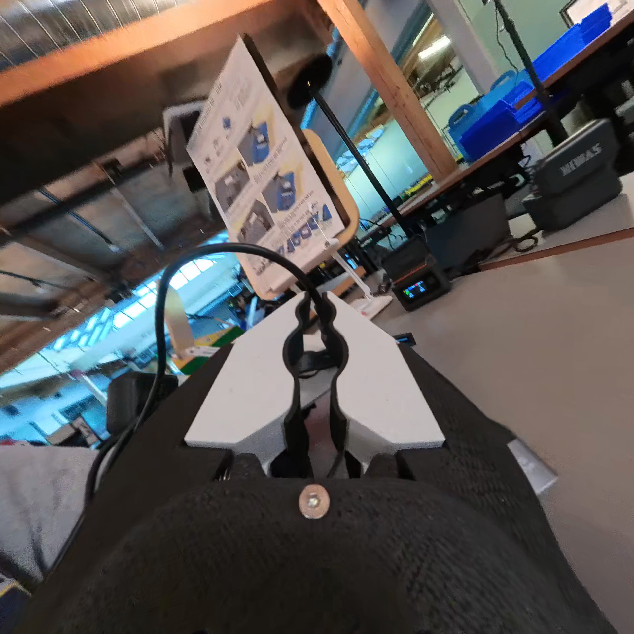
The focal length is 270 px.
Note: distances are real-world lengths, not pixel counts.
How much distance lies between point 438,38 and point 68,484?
5.13 m

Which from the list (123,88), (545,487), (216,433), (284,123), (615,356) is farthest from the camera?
(123,88)

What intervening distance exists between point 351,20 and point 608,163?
3.13 m

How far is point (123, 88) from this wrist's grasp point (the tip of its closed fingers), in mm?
2794

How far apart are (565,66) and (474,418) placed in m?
1.62

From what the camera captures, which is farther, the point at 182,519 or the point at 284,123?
the point at 284,123

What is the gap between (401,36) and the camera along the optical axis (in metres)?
3.26

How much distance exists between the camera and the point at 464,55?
290.8 cm

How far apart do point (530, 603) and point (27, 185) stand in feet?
8.86

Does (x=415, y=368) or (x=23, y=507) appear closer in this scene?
(x=415, y=368)

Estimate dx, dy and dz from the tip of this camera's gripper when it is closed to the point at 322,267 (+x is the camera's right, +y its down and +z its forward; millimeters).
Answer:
(55, -457, 2380)

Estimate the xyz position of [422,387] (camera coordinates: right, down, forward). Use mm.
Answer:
(31, 21, 78)

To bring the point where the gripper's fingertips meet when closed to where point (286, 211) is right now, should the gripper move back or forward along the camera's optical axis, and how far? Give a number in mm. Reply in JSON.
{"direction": "forward", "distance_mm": 414}

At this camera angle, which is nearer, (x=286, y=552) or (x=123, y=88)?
(x=286, y=552)

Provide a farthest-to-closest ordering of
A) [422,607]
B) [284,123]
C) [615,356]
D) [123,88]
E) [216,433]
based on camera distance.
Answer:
[123,88] > [284,123] > [615,356] > [216,433] > [422,607]

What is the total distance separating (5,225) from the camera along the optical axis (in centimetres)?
277.2

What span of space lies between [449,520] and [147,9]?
101.24 inches

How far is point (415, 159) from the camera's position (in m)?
4.26

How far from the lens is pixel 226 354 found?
9.1 cm

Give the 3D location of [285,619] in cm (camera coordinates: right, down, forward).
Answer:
(-0.4, 4.3, 3.8)

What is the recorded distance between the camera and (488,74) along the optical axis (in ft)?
9.35

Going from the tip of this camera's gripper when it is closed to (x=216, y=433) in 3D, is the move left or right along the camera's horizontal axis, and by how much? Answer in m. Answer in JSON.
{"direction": "left", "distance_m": 0.025}

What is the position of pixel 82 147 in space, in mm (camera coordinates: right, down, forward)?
(-1611, -1163, 1824)

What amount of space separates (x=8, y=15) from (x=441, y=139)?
115.40 inches

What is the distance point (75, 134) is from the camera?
1.81 metres

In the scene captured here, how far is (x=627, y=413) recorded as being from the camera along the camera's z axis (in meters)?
0.13

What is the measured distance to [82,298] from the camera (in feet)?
16.32
